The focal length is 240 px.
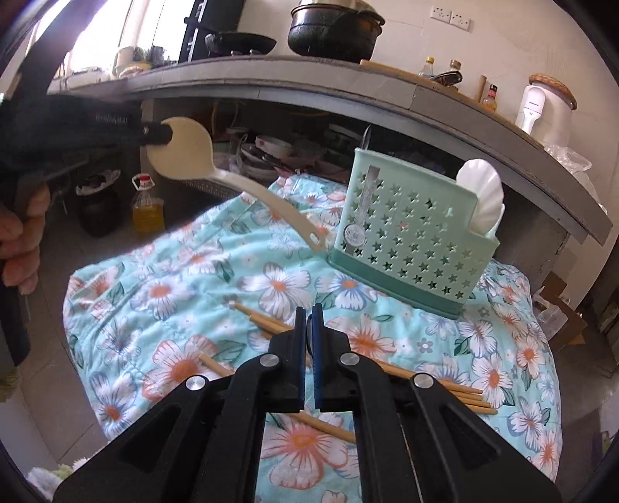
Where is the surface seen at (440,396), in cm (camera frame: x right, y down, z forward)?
(4.1, 4.3, 5.6)

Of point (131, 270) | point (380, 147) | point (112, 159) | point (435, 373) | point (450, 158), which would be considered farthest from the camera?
point (112, 159)

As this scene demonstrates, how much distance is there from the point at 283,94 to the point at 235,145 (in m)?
0.41

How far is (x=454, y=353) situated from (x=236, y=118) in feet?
4.45

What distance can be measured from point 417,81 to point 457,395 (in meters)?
0.48

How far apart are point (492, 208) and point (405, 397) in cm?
19.3

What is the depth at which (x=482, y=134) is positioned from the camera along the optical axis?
0.31 m

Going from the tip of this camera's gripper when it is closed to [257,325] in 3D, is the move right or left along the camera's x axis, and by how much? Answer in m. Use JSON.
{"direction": "left", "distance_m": 0.044}

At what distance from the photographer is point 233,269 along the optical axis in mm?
244

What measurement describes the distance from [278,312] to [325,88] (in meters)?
0.44

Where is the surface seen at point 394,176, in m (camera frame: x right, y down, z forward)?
(0.086, -0.077, 0.211)

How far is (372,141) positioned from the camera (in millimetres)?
814

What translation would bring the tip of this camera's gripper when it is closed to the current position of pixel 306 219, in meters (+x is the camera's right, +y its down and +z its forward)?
(-0.001, -0.062, 0.042)

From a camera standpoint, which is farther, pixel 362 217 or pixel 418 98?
pixel 418 98

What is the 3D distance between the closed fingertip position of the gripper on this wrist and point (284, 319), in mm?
85

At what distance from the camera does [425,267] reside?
231 mm

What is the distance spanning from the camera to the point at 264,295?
0.23m

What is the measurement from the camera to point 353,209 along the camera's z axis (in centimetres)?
25.3

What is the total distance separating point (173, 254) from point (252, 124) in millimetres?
1083

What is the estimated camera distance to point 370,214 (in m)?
0.24

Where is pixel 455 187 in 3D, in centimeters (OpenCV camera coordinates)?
(13.8, -6.4, 18.3)

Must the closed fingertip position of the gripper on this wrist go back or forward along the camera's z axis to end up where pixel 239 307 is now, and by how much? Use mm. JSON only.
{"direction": "forward", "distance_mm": 79}

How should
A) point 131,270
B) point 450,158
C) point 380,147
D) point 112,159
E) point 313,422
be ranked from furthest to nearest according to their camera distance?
point 112,159 → point 380,147 → point 450,158 → point 131,270 → point 313,422

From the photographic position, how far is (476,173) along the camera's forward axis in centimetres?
17.5

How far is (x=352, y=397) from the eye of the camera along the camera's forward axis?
65 mm

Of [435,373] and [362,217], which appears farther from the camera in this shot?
[362,217]

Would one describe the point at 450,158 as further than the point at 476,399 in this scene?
Yes
